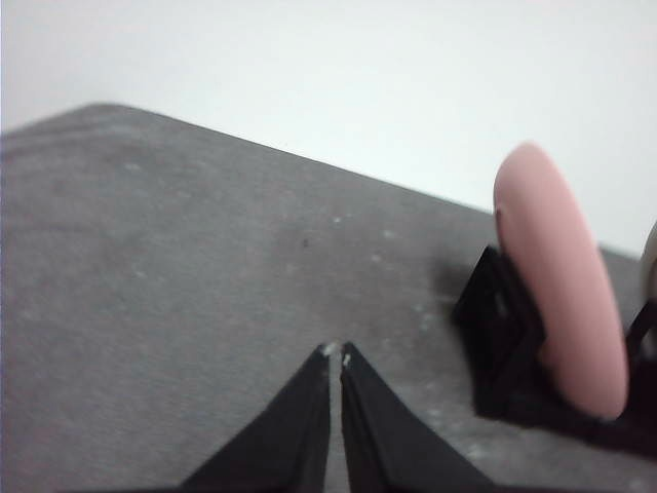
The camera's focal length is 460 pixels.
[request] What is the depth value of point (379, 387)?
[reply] I'd estimate 9.6 cm.
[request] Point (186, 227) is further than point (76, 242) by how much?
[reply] Roughly 6.9 cm.
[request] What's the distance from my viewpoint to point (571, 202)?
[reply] Looks like 26.7 cm.
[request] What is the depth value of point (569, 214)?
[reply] Approximately 26.5 cm.
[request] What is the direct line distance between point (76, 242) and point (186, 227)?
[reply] Somewhere around 9.5 cm.
